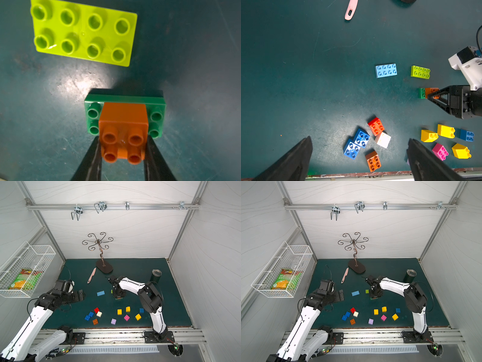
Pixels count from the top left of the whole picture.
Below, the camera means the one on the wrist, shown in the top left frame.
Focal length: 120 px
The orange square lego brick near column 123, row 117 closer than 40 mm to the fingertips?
Yes.
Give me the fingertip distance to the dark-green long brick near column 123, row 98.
1.3 in.
